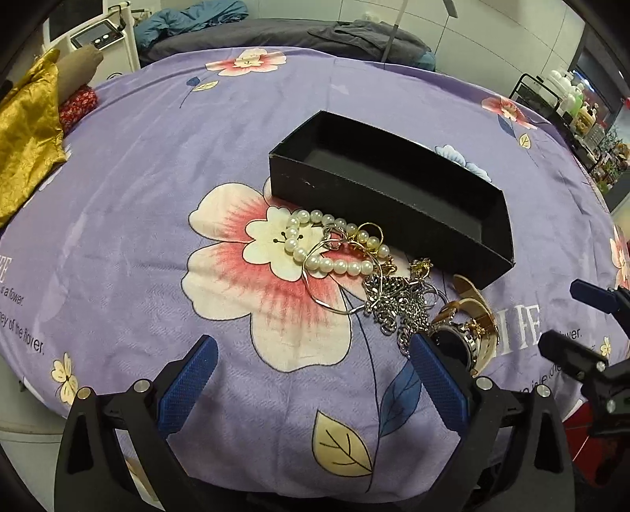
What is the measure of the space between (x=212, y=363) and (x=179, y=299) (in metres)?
0.058

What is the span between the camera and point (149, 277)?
14.2cm

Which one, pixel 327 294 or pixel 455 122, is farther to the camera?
pixel 455 122

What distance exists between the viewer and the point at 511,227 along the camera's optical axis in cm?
20.5

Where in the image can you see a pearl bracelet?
(330, 244)

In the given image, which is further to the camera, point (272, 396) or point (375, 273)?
point (375, 273)

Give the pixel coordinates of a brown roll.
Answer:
(79,66)

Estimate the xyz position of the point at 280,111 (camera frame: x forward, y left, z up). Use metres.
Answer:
(0.260, 0.044, 0.196)

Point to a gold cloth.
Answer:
(23, 133)

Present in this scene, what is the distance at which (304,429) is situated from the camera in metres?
0.112

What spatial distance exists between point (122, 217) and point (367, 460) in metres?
0.261

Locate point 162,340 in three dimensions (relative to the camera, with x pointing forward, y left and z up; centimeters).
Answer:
(12.5, 9.5, -4.7)

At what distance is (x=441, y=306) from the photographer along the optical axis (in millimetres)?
160

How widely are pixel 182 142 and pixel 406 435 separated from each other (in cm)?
33.3

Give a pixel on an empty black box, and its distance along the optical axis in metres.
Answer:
[393,189], 0.212 metres

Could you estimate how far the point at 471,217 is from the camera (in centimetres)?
20.7

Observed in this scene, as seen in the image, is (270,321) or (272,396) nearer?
(272,396)

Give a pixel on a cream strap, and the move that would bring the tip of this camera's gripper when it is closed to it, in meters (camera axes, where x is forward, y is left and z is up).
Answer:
(485,349), offset (0.011, -0.129, -0.029)

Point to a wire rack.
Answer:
[551,98]

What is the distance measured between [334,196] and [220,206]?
0.291 ft

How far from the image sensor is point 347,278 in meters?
0.163

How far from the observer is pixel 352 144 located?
0.215 meters

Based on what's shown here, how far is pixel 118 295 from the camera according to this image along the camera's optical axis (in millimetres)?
131
